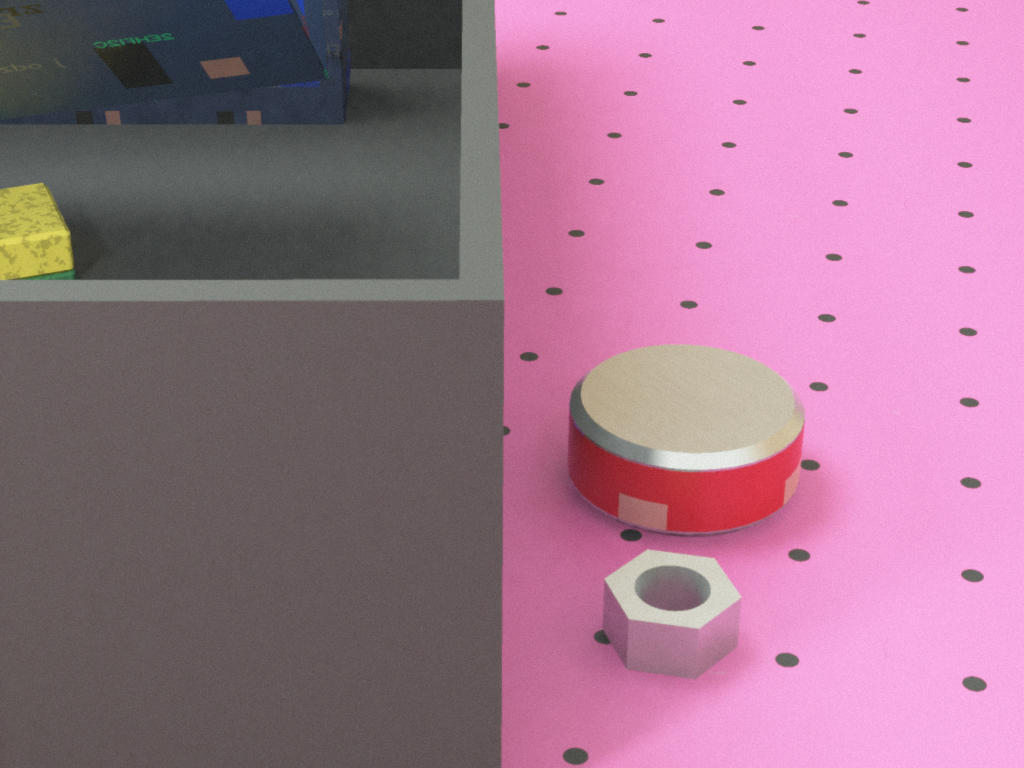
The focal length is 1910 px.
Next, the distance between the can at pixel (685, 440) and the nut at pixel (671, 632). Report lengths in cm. 8.8 centimetres.
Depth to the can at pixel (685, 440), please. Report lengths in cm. 66.2 centimetres.
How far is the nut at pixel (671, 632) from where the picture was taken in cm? 59.7 centimetres.
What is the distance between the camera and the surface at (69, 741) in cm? 53.0 centimetres.
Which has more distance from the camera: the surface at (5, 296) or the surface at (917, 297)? The surface at (917, 297).
